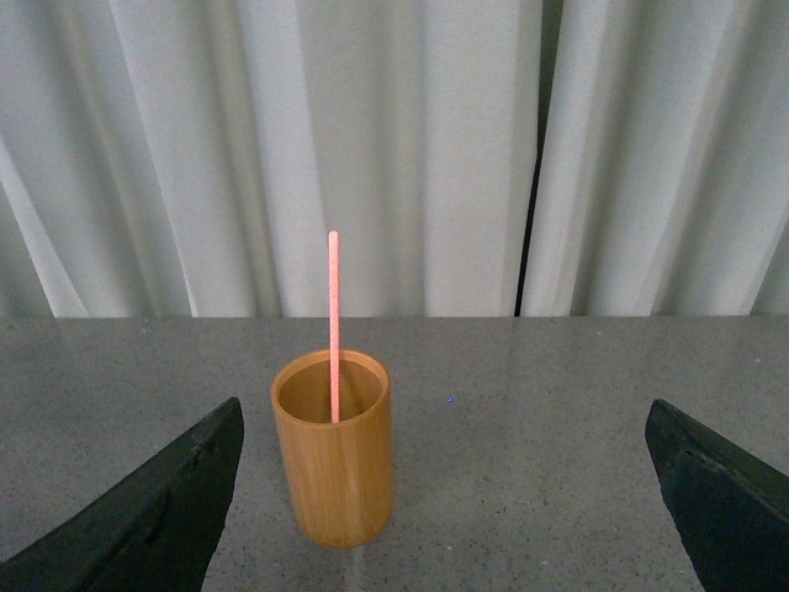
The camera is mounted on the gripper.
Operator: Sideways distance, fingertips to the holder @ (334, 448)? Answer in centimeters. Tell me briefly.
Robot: For the holder: 4.7 centimetres left.
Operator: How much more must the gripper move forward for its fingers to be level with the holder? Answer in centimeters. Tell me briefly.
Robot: Roughly 14.5 centimetres.
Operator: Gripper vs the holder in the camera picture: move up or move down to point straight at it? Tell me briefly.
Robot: Shift down, then it points at the holder.
